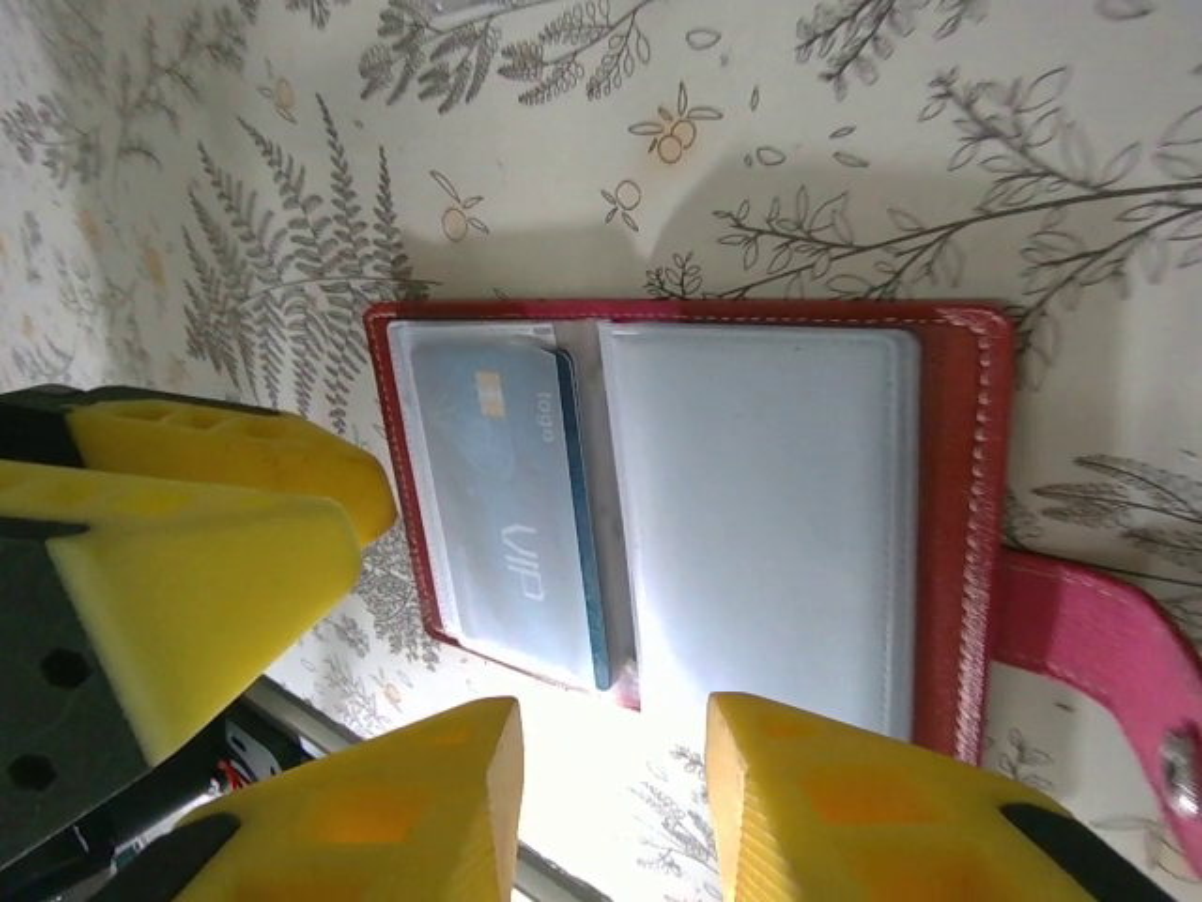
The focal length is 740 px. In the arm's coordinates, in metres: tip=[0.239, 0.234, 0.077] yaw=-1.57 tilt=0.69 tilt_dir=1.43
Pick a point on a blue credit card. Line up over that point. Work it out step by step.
Blue credit card: pixel (491, 395)
Spot straight below the gripper: (807, 559)
Gap right in the image ≈ -0.080 m
Gap up in the image ≈ 0.019 m
Image right, in the arm's axes = (cos(yaw), sin(yaw)) = (cos(-1.57), sin(-1.57)) = (0.001, -1.000)
Image up, in the arm's axes = (-sin(yaw), cos(yaw)) = (1.000, 0.001)
Move = gap right × image right + gap up × image up = -0.080 × (0.001, -1.000) + 0.019 × (1.000, 0.001) = (0.019, 0.080) m
New position = tip + move = (0.239, 0.234) + (0.019, 0.080) = (0.258, 0.314) m
Distance to move = √(0.019² + 0.080²) = 0.082 m
Lined up already (within 0.02 m)? 0.082 ≥ 0.02, so no
